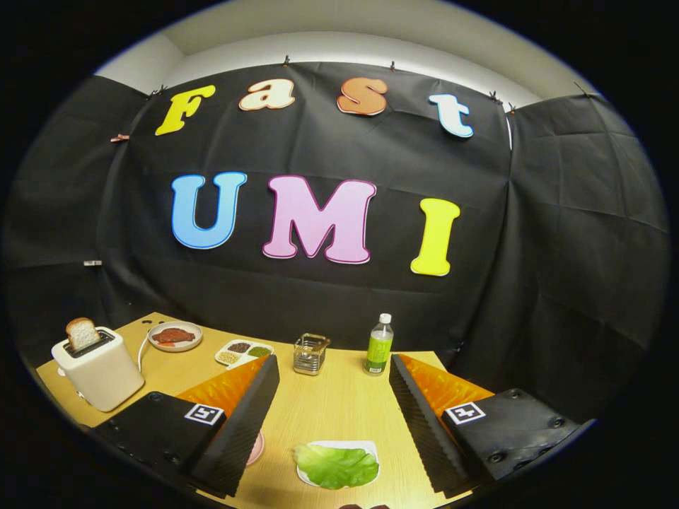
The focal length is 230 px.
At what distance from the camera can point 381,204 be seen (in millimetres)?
753

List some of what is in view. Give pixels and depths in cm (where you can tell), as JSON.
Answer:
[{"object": "green-labelled bottle", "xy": [379, 345], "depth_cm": 53.3}, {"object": "white toaster", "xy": [100, 369]}, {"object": "leafy greens", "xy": [336, 465]}, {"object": "plate", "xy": [257, 448]}, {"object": "small glass jar", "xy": [310, 353]}, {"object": "small white tray", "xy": [368, 448]}]

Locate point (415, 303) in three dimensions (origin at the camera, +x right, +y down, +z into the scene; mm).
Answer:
(273, 200, 784)

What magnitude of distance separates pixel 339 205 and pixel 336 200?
2.2 cm

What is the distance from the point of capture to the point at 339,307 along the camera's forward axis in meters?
0.772

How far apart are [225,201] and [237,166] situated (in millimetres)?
153

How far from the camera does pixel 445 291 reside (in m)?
0.787

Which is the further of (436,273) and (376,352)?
(436,273)

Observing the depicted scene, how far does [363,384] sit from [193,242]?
0.791 metres

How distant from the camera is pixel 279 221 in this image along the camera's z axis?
0.744 meters

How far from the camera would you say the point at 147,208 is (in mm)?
734

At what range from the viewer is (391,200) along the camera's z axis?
75.4 cm

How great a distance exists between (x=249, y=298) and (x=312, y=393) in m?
0.448

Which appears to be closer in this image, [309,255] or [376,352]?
[376,352]

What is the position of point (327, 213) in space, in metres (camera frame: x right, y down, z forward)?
(-0.040, -0.152, 0.745)

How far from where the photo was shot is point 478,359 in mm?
735

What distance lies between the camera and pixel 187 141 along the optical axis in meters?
0.716

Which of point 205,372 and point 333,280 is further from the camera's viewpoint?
point 333,280
